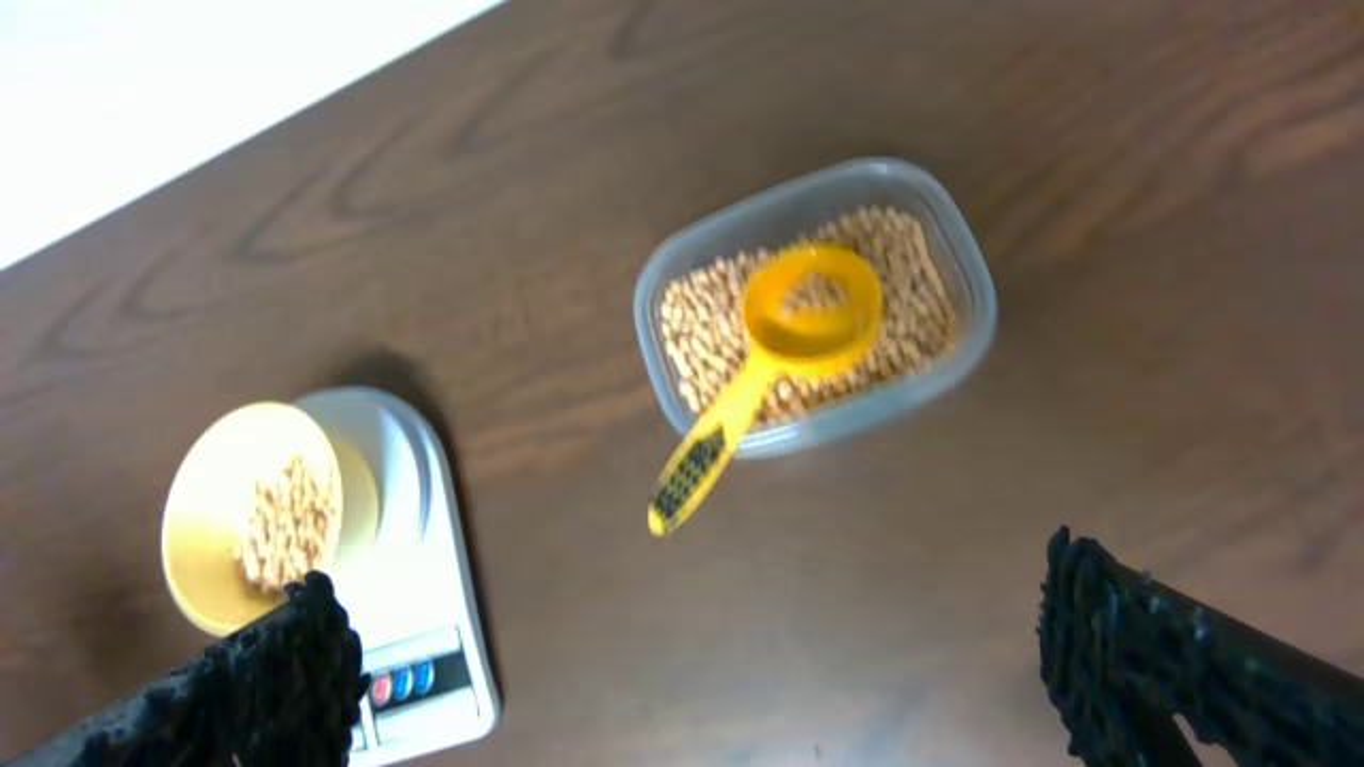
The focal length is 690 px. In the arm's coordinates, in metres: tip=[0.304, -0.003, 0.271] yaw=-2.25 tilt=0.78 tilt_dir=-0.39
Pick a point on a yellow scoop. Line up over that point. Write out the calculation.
Yellow scoop: at (806, 344)
Going straight down, the gripper lands at: (826, 610)
Gap right in the picture: about 0.002 m
Gap up in the picture: about 0.122 m
Picture right, in the arm's axes = (cos(yaw), sin(yaw)) = (cos(-2.25), sin(-2.25)) = (-0.628, -0.778)
Picture up, in the arm's axes = (-sin(yaw), cos(yaw)) = (0.778, -0.628)
Move = gap right * picture right + gap up * picture up = 0.002 * (-0.628, -0.778) + 0.122 * (0.778, -0.628) = (0.094, -0.078) m
New position = tip + move = (0.304, -0.003) + (0.094, -0.078) = (0.398, -0.081) m
Distance to move = sqrt(0.094^2 + (-0.078)^2) = 0.122 m
Already lined up (within 0.02 m)? 0.122 >= 0.02, so no
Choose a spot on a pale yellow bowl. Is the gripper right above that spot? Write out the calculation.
Pale yellow bowl: at (267, 433)
Going straight down, the gripper lands at: (826, 610)
Gap right in the picture: about -0.305 m
Gap up in the picture: about 0.093 m
Picture right, in the arm's axes = (cos(yaw), sin(yaw)) = (cos(-2.25), sin(-2.25)) = (-0.628, -0.778)
Picture up, in the arm's axes = (-sin(yaw), cos(yaw)) = (0.778, -0.628)
Move = gap right * picture right + gap up * picture up = -0.305 * (-0.628, -0.778) + 0.093 * (0.778, -0.628) = (0.264, 0.179) m
New position = tip + move = (0.304, -0.003) + (0.264, 0.179) = (0.568, 0.176) m
Distance to move = sqrt(0.264^2 + 0.179^2) = 0.319 m
Lined up (within 0.02 m)? 0.319 >= 0.02, so no
